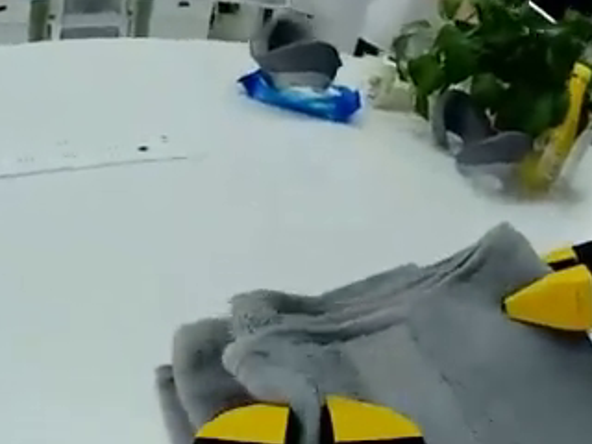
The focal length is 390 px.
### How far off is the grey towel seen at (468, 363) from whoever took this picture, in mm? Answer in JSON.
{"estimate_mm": 138}

